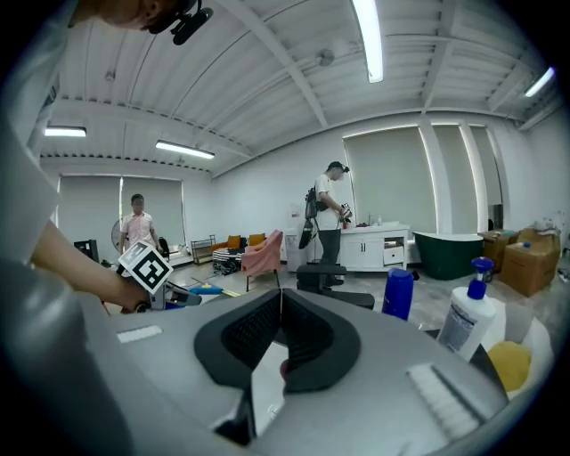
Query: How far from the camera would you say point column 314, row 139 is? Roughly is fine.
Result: about 2.3 meters
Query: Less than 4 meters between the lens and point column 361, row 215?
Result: yes
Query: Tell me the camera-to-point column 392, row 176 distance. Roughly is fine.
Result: about 1.8 meters
